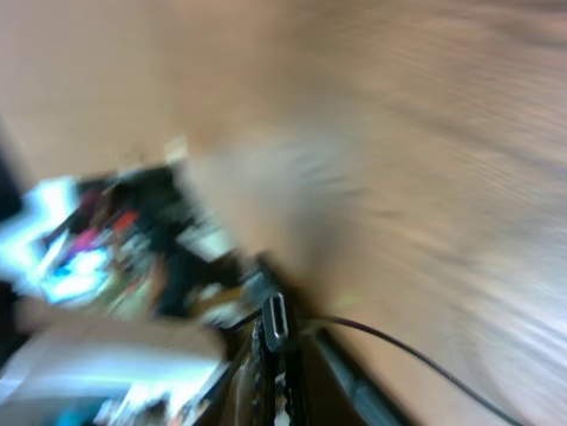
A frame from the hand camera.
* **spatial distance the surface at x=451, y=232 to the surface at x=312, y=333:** 10 inches
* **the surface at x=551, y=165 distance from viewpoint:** 9 inches
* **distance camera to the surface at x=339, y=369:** 18 inches
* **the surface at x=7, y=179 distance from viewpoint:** 31 inches
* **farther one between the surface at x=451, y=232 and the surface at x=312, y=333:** the surface at x=312, y=333
